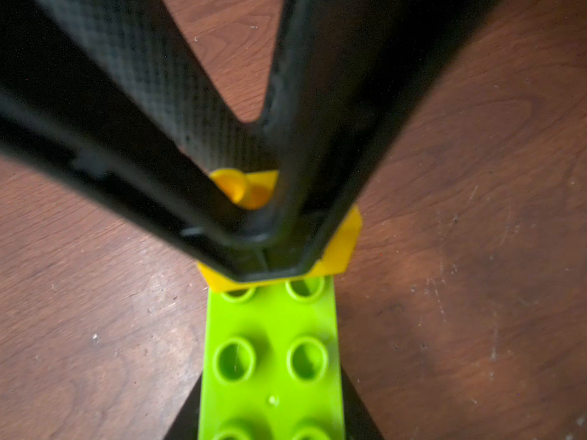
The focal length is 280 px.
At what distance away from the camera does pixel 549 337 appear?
116mm

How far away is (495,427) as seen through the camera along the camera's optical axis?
10.9 cm

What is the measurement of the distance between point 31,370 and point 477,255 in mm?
219

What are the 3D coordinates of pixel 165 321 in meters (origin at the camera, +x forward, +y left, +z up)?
(0.131, 0.063, -0.046)

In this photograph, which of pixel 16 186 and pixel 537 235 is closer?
pixel 537 235

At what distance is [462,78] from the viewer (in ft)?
0.516

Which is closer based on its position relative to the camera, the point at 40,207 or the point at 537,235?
the point at 537,235

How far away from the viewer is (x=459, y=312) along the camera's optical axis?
121mm

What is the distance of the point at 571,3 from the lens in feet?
0.548

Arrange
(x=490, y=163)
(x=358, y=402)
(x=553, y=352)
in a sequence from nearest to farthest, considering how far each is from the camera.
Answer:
(x=358, y=402) → (x=553, y=352) → (x=490, y=163)

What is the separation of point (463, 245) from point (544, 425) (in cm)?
6.4

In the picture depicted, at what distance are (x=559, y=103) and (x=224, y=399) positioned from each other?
0.196m

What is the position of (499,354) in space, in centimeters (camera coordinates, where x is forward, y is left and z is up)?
(11.6, -8.1, -5.0)

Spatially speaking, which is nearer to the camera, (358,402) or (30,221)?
(358,402)

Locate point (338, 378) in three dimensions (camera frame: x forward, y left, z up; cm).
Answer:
(6.8, -1.1, -3.5)

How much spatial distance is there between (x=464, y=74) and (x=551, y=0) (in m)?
0.073

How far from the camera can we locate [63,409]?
0.408 ft

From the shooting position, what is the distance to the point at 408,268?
0.128m

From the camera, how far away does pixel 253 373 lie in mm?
66

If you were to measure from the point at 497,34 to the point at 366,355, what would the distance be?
18.3 centimetres

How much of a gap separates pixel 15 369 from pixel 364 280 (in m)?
0.178

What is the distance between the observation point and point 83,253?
0.147 m

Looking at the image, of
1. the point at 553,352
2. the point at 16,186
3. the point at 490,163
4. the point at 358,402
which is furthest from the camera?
the point at 16,186
